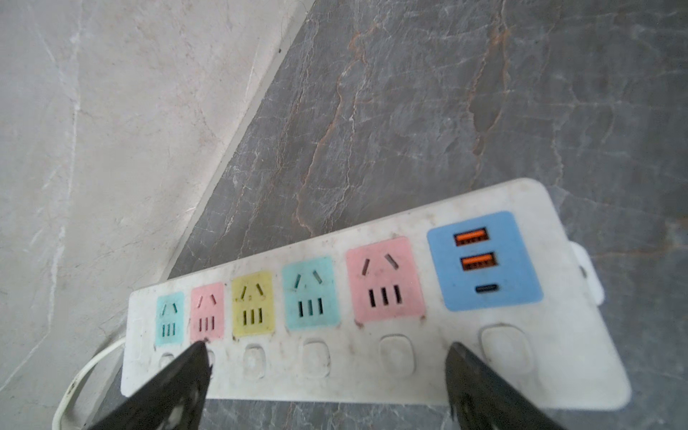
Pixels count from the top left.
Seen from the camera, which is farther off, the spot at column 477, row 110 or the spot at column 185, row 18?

the spot at column 185, row 18

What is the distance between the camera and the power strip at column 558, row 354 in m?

0.080 metres

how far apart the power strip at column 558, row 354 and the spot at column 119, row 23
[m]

0.289 metres

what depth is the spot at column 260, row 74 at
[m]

0.246 metres

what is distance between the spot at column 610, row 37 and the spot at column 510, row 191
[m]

0.102 metres

